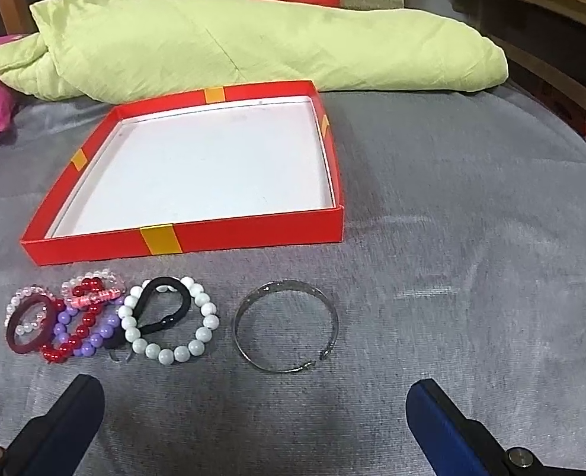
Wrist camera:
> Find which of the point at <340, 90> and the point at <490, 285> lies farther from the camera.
the point at <340, 90>
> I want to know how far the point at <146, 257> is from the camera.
26.1 centimetres
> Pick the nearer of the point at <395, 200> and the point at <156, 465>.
the point at <156, 465>
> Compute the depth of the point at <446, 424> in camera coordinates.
8.1 centimetres
